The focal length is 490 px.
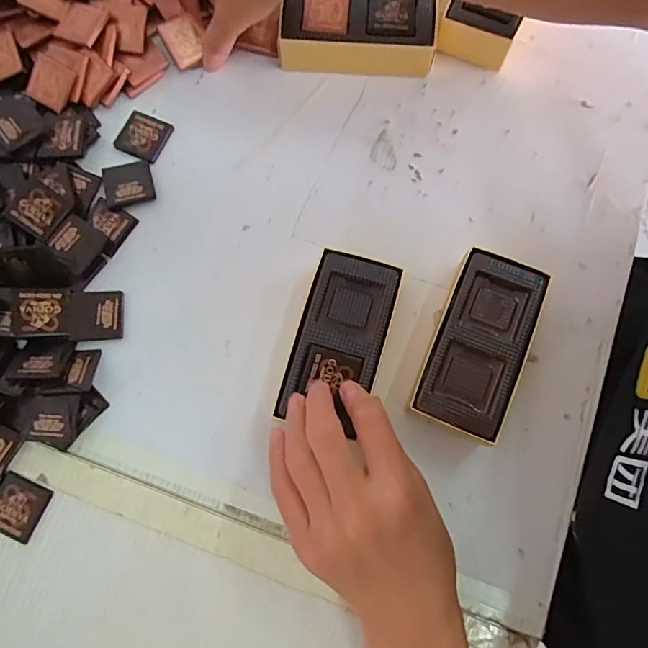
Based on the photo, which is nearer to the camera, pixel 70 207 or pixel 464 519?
pixel 464 519

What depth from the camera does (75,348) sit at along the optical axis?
0.328 m

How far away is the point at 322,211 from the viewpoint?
1.156ft

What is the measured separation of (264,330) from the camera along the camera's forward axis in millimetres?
338

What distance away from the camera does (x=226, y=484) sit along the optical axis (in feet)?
1.027

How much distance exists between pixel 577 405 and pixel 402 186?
193 millimetres

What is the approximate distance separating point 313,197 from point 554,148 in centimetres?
18.4

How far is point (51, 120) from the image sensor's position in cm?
36.6

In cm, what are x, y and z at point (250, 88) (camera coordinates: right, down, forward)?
(-5.7, -18.2, 37.7)

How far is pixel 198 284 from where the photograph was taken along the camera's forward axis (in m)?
0.345

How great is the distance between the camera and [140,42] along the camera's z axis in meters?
0.374

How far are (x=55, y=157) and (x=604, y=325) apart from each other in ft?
1.331

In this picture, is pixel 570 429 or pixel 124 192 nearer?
pixel 570 429

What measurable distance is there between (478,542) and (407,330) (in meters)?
0.140

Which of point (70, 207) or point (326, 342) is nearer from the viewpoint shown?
point (326, 342)

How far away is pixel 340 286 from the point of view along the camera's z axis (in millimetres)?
314

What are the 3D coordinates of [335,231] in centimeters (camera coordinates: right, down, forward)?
(0.9, -6.6, 35.0)

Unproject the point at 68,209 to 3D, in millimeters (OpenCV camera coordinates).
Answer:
(-180, -80, 343)

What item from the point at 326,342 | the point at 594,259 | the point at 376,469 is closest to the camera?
the point at 376,469

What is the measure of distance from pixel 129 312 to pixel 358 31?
0.855 feet

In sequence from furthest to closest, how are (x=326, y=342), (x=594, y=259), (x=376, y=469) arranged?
(x=594, y=259), (x=326, y=342), (x=376, y=469)

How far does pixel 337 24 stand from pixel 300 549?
0.350 m

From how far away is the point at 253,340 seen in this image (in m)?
0.336
